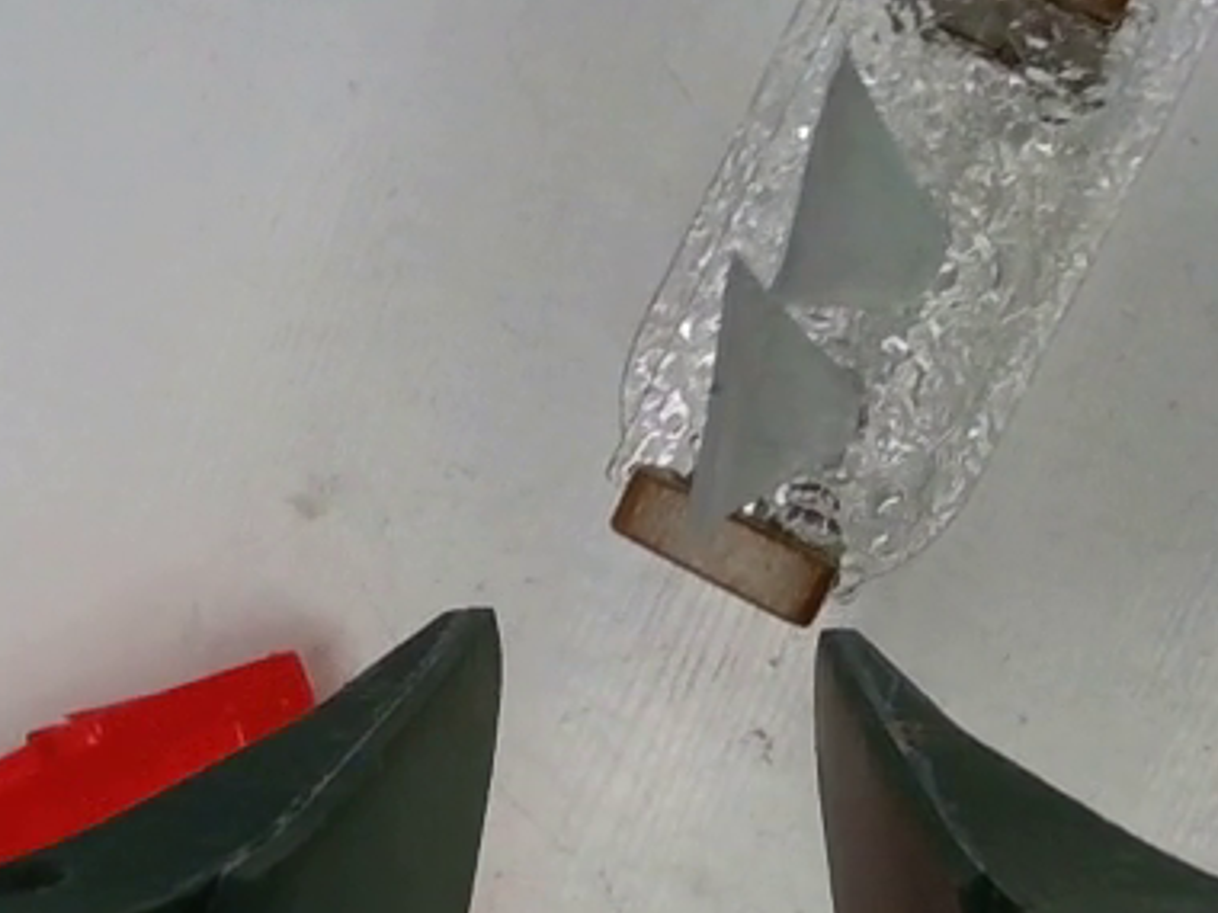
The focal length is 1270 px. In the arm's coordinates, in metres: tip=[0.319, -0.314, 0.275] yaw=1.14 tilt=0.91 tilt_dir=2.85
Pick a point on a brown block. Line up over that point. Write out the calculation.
Brown block: pixel (745, 555)
Going straight down, the gripper lands at: (802, 578)
Gap right in the picture ≈ -0.015 m
Gap up in the picture ≈ 0.006 m
Picture right, in the arm's axes = (cos(yaw), sin(yaw)) = (cos(1.14), sin(1.14)) = (0.418, 0.909)
Picture up, in the arm's axes = (-sin(yaw), cos(yaw)) = (-0.909, 0.418)
Move = gap right × picture right + gap up × picture up = -0.015 × (0.418, 0.909) + 0.006 × (-0.909, 0.418) = (-0.012, -0.011) m
Target = tip + move = (0.319, -0.314) + (-0.012, -0.011) = (0.307, -0.325) m
Distance to move = √((-0.012)² + (-0.011)²) = 0.016 m
Lined up before the move (within 0.02 m)? 0.016 < 0.02, so yes
